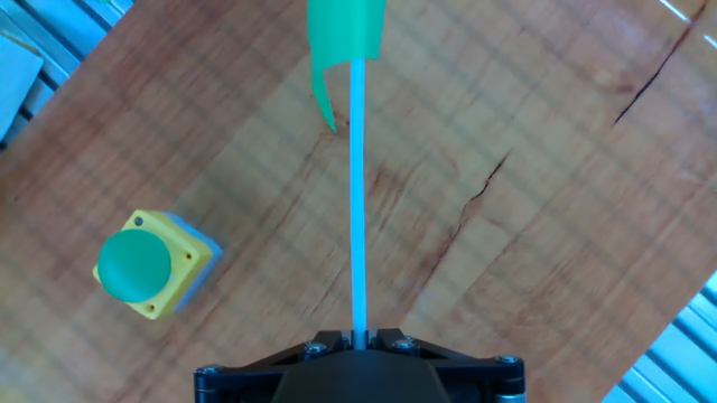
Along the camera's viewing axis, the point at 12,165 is 51.1 centimetres out.
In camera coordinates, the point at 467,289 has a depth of 49.4 centimetres.
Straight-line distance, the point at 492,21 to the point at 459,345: 31.8 centimetres.
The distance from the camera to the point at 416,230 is 49.7 centimetres.
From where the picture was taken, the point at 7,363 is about 50.4 centimetres away.
